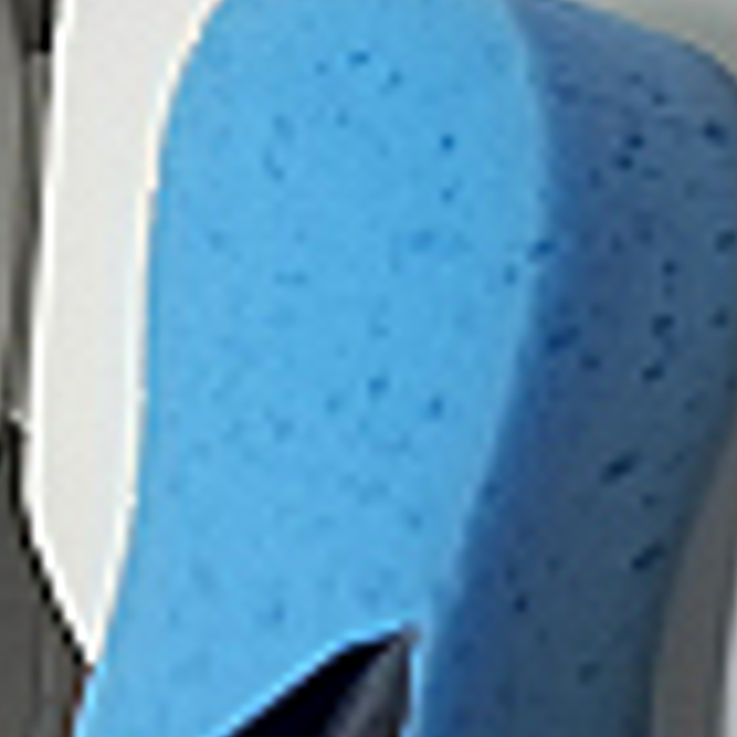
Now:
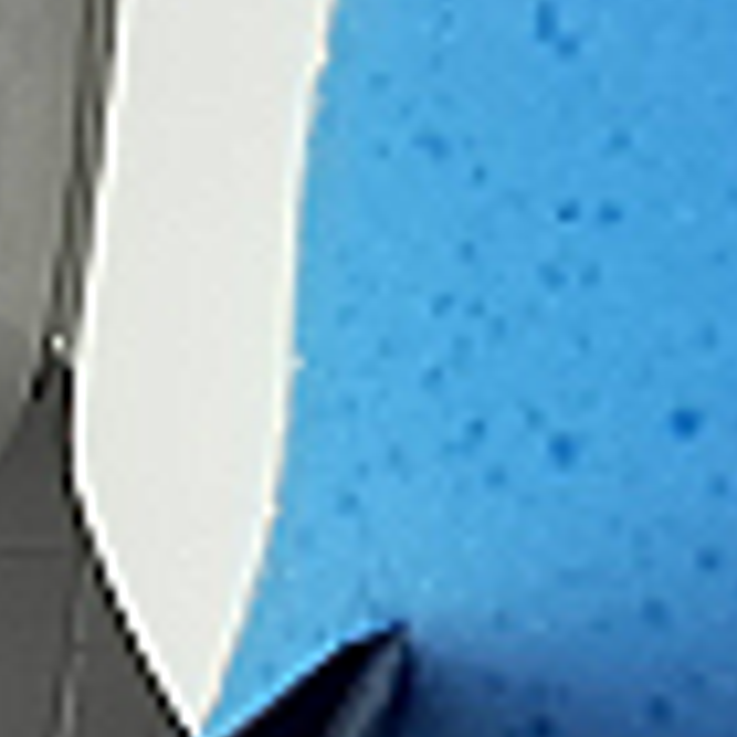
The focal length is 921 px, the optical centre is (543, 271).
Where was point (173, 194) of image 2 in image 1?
[93, 272]
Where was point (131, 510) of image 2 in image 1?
[71, 546]
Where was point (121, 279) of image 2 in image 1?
[53, 347]
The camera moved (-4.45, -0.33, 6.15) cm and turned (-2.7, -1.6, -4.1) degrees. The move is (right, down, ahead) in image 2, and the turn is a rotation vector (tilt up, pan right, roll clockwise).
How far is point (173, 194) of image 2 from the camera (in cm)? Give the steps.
Same point in image 1: (93, 272)
Lens distortion: small
Corrected for the turn = (93, 272) rotated by (2.7, 1.6, 4.1) degrees = (126, 198)
Parallax in x = 126 - 173 = -47 px
Pixels from centre = 126 - 543 = -417 px
Depth = (focal length * move right - pixels from centre * move ahead) / parallax = (921 * (-4.45) - (-417) * 6.15) / (-47) = (-4098.45 - (-2564.55)) / (-47) = -1533.9 / (-47) = 32.6 cm
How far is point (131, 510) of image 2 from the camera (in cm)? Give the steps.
Same point in image 1: (71, 546)
Lens distortion: small
Corrected for the turn = (71, 546) rotated by (2.7, 1.6, 4.1) degrees = (92, 463)
Parallax in y = 463 - 510 = -47 px
Pixels from centre = 463 - 271 = 192 px
Depth = (focal length * move down - pixels from centre * move ahead) / parallax = (921 * (-0.33) - 192 * 6.15) / (-47) = (-303.93 - 1180.8) / (-47) = -1484.73 / (-47) = 31.6 cm
